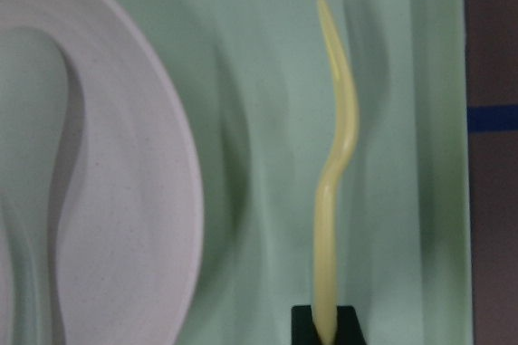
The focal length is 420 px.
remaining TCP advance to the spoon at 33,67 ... 9 mm
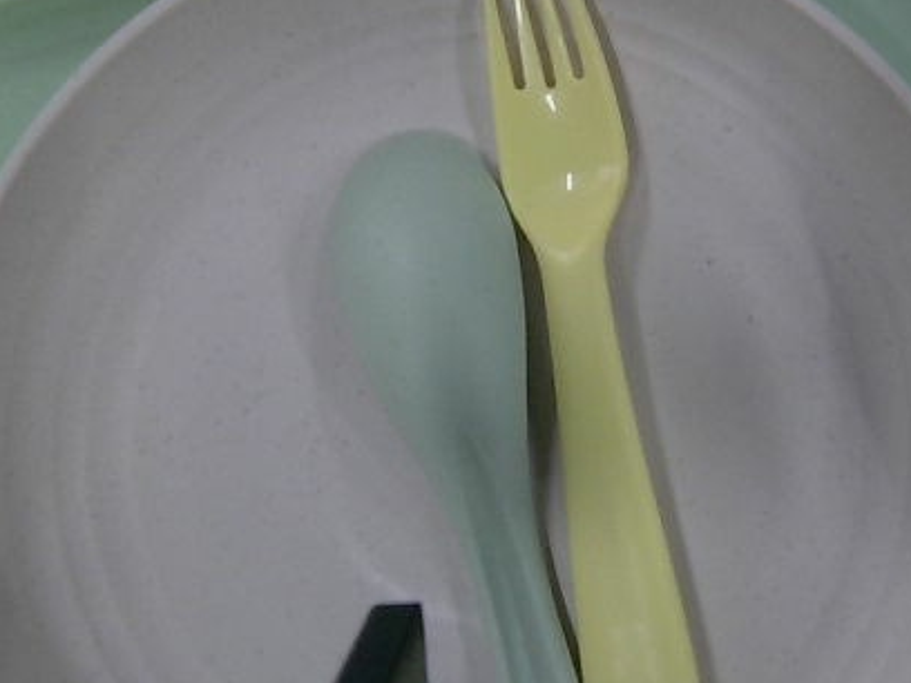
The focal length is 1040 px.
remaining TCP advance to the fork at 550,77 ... 59 mm
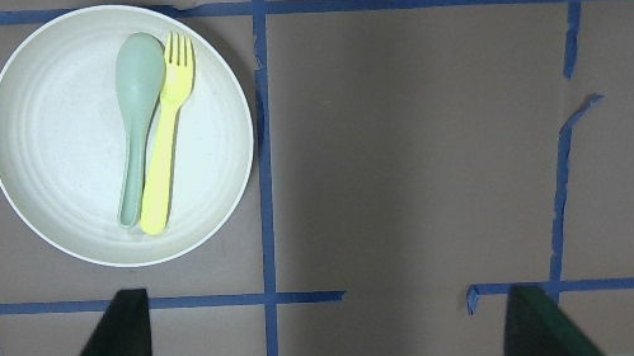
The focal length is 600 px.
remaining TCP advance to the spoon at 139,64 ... 295 mm
